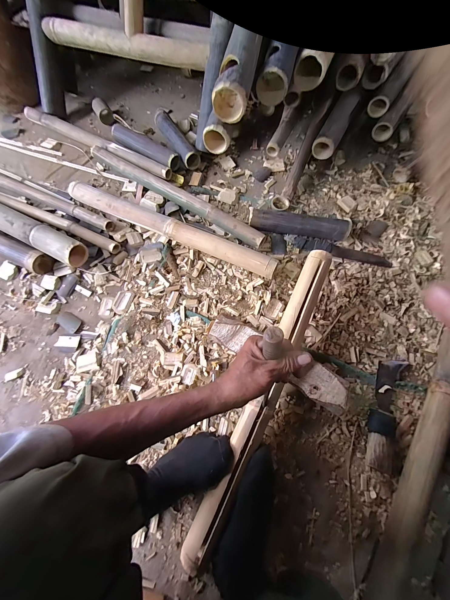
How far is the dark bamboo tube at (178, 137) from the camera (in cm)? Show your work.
Edge pixels: (155, 113), (197, 168)
Real size: about 23.4 cm
Size in the image = sqrt((197 - 155)^2 + (168 - 113)^2) = 69 px
Focal length: about 240 px
Depth = focal length * real size / size in the image = 240 * 23.4 / 69 = 81.4 cm
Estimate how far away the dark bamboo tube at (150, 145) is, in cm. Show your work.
Edge pixels: (111, 130), (180, 163)
Real size: about 25.9 cm
Size in the image = sqrt((180 - 111)^2 + (163 - 130)^2) = 76 px
Depth = focal length * real size / size in the image = 240 * 25.9 / 76 = 81.8 cm
